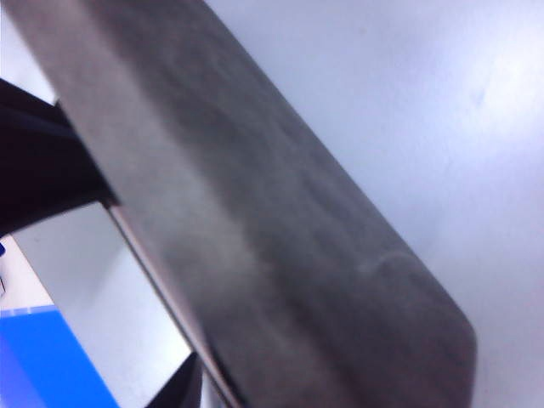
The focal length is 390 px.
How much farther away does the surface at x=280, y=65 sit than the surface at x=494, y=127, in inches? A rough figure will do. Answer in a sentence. It's 1 inch deeper.
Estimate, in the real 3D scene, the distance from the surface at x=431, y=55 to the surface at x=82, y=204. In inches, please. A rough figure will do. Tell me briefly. About 5 inches apart.
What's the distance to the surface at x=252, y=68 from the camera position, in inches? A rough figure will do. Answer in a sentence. It's roughly 5 inches from the lens.
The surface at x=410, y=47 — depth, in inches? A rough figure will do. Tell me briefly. Around 5 inches.
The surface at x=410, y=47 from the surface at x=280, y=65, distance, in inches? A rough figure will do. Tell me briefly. ~2 inches
